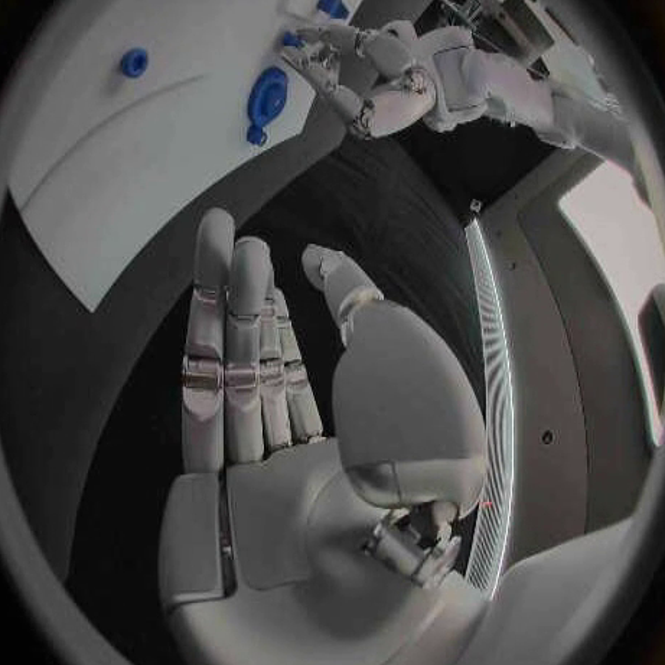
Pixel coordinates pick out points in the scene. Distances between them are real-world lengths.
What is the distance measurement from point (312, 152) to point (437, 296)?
1.17 m

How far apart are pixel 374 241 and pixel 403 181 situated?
1.15 meters

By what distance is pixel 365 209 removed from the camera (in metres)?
1.23

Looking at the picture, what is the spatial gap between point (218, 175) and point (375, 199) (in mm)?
1414

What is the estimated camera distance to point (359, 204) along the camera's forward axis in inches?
47.93

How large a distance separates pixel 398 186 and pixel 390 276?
108.7 cm

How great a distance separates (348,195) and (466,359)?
124.3cm

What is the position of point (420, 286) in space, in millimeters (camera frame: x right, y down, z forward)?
(586, -243, 1201)

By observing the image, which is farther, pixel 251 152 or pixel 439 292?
pixel 439 292

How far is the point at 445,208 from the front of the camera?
2060mm

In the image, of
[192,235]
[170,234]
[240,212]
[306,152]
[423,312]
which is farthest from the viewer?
[423,312]

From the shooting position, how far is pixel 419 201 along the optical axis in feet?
5.70

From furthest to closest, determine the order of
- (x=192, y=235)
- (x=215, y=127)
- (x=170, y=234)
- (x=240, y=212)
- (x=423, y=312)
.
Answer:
1. (x=423, y=312)
2. (x=240, y=212)
3. (x=192, y=235)
4. (x=170, y=234)
5. (x=215, y=127)

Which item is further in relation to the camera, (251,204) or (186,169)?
(251,204)

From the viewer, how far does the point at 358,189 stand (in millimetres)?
1282

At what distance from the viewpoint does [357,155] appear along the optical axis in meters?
1.49

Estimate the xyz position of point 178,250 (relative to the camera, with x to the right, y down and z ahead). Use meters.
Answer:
(-0.201, -0.086, 0.195)

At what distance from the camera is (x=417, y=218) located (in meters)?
1.56

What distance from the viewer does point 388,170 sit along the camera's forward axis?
65.94 inches

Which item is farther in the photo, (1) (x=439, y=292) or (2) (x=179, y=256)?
(1) (x=439, y=292)

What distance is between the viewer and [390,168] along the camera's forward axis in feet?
5.64

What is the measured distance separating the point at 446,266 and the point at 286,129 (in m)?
1.67

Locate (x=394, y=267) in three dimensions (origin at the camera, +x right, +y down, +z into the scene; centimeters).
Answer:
(38.5, -32.0, 113.9)
